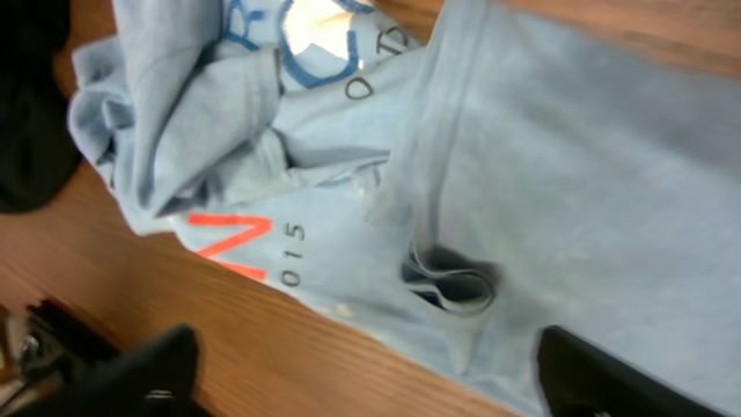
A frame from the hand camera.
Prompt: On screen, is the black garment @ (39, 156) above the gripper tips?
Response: Yes.

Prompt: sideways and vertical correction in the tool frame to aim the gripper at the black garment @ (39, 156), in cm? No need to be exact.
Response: Left by 30 centimetres and down by 3 centimetres.

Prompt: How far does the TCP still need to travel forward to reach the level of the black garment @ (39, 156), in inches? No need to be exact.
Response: 10 inches.

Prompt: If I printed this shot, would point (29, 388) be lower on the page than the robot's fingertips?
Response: Yes.

